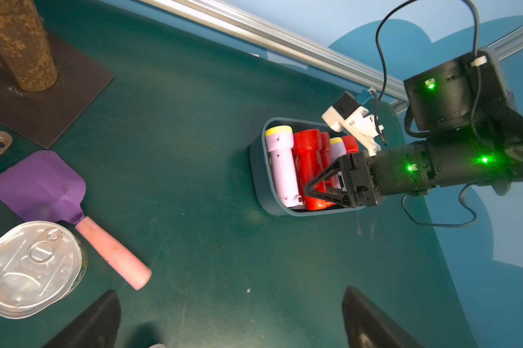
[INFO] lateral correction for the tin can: left
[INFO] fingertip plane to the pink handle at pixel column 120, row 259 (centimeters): 12.1
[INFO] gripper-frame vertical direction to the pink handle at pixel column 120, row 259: down
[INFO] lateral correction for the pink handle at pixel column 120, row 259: left
